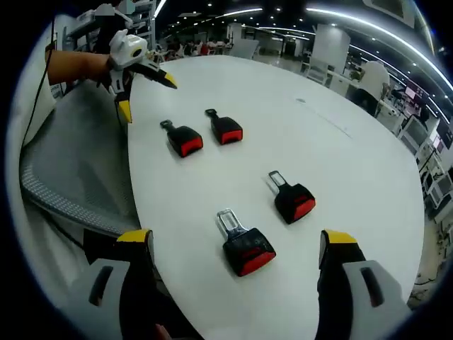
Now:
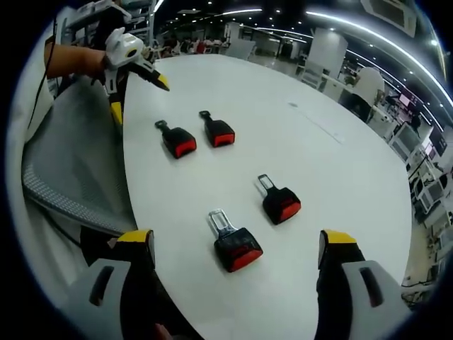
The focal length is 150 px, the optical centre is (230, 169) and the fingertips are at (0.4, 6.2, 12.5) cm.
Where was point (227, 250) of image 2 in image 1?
[237, 253]
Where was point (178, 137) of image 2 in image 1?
[183, 136]
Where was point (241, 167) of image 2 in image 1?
[250, 164]
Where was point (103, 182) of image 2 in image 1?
[109, 185]
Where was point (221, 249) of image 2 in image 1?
[230, 252]
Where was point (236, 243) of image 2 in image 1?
[247, 245]
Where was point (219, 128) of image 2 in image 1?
[226, 125]
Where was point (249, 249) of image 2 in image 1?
[261, 251]
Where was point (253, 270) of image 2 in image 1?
[266, 273]
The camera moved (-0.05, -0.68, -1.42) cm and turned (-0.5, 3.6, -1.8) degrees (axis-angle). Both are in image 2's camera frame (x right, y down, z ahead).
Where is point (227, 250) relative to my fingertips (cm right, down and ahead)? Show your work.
In image 1: (237, 253)
Lens distortion: too large to triangulate
Depth by eye ~ 16.7 cm
Right of the camera ~ -0.4 cm
Down from the camera ~ 10.1 cm
Offset = (right, down, depth) - fingertips = (-0.4, 10.1, 16.7) - (0.4, 6.2, 12.5) = (-0.8, 3.9, 4.2) cm
If I closed now, would that point be between the fingertips? no
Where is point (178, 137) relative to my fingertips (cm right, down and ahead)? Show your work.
In image 1: (183, 136)
Lens distortion: small
With the camera's turn undone = (183, 136) rotated by (0.5, -3.6, 1.8) degrees = (173, 132)
Shift in x = 173 - 178 = -5 px, too small to triangulate
Depth by eye ~ 28.2 cm
Right of the camera ~ -10.5 cm
Down from the camera ~ -6.3 cm
Offset = (right, down, depth) - fingertips = (-10.5, -6.3, 28.2) - (0.4, 6.2, 12.5) = (-10.9, -12.5, 15.7) cm
If I closed now, would that point be between the fingertips? no
